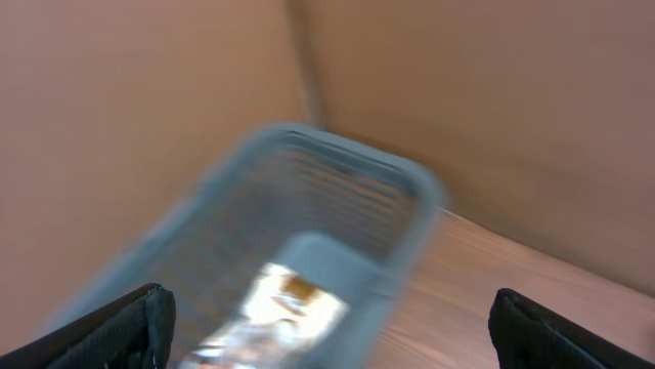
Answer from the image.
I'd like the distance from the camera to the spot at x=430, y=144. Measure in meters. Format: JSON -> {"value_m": 0.617}
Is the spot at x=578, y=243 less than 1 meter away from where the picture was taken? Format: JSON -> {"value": true}
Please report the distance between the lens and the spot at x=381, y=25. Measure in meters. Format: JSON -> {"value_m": 0.510}
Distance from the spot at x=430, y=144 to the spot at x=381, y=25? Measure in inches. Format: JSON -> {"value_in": 9.0}
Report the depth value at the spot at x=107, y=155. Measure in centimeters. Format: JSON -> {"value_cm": 45.5}
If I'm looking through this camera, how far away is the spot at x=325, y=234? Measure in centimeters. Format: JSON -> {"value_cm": 64.1}
